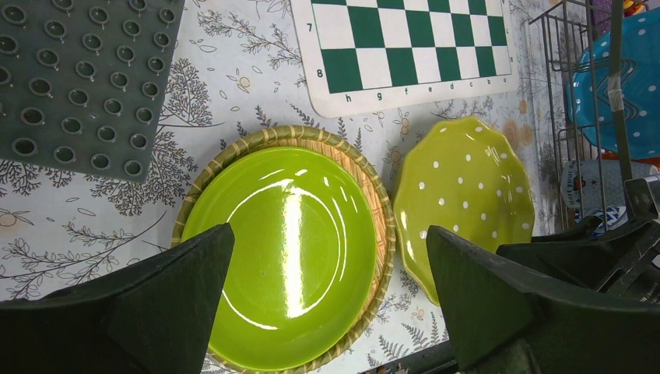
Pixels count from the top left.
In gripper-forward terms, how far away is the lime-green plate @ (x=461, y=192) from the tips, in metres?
I'd say 0.150 metres.
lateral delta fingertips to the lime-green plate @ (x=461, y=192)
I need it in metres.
0.144 metres to the right.
